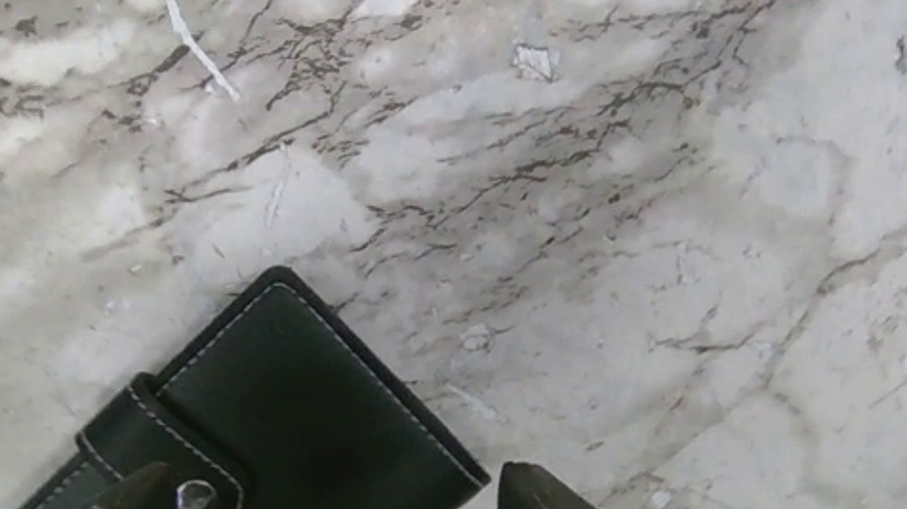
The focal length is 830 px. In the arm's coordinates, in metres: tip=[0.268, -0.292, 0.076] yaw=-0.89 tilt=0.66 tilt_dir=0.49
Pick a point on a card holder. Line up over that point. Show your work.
Card holder: at (321, 471)
Spot straight below the gripper: (315, 411)
Error right in the picture ≈ 0.001 m
Error up in the picture ≈ -0.015 m
Picture right, in the arm's axes = (cos(yaw), sin(yaw)) = (cos(-0.89), sin(-0.89)) = (0.629, -0.777)
Picture up, in the arm's axes = (-sin(yaw), cos(yaw)) = (0.777, 0.629)
Move = error right × picture right + error up × picture up = 0.001 × (0.629, -0.777) + (-0.015) × (0.777, 0.629) = (-0.011, -0.010) m
Goal = tip + move = (0.268, -0.292) + (-0.011, -0.010) = (0.257, -0.302) m
Distance to move = √((-0.011)² + (-0.010)²) = 0.015 m
Lined up already (within 0.02 m)? 0.015 < 0.02, so yes
